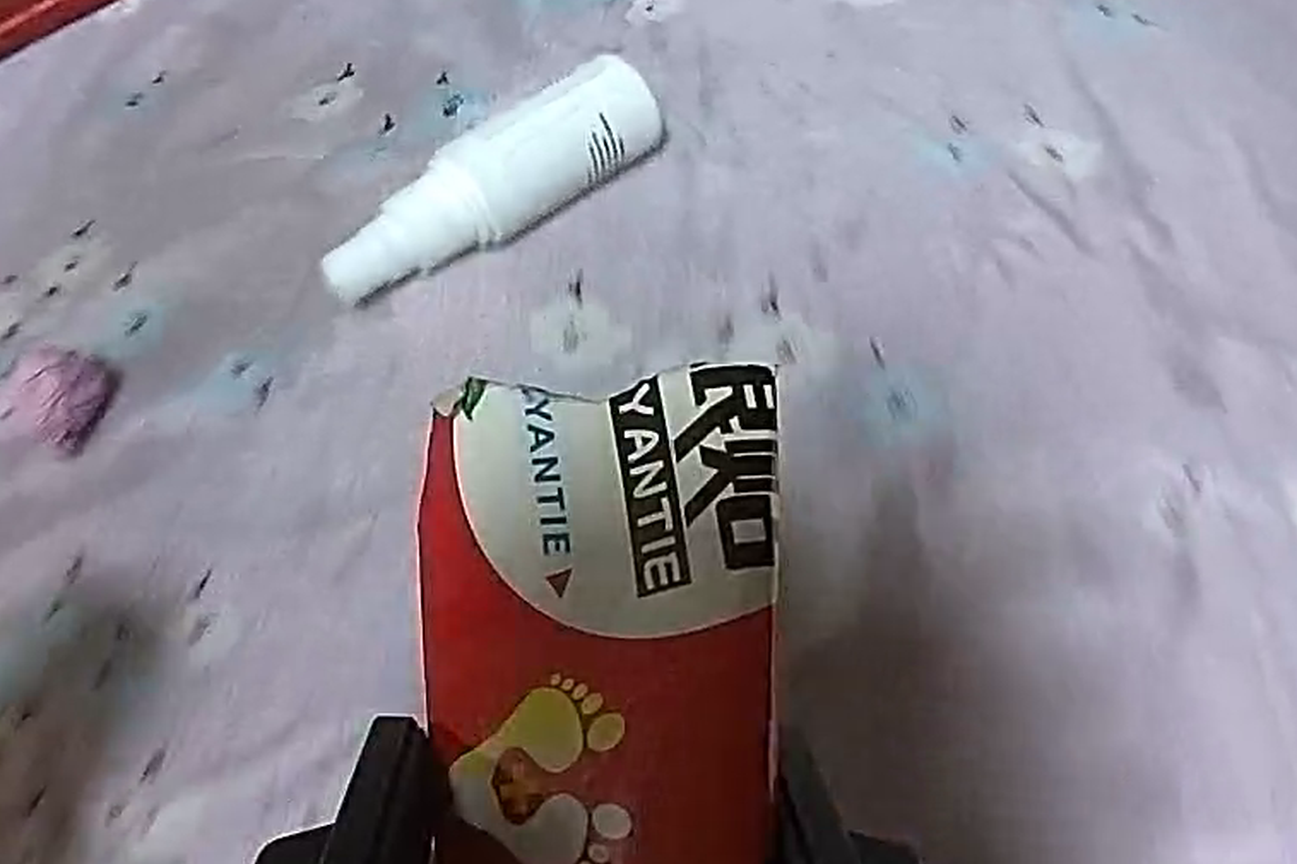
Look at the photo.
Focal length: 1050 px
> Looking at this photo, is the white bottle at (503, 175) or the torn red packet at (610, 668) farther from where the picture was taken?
the white bottle
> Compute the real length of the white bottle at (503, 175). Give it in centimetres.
10.0 cm
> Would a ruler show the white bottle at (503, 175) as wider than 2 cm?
yes
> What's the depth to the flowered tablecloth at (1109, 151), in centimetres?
26.2 cm
